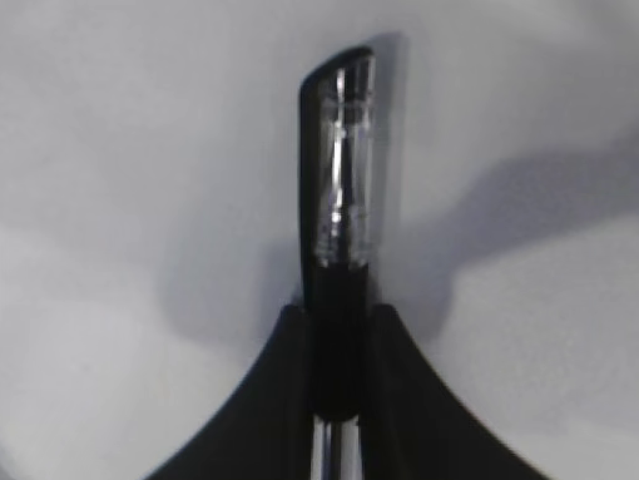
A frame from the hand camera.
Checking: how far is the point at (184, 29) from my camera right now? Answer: 106 mm
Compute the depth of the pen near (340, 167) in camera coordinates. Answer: 106 mm
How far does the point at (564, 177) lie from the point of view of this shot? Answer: 112 mm
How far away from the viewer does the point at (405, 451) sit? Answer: 73 mm
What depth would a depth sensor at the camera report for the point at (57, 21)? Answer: 107 mm
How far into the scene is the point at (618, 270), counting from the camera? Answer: 118 mm
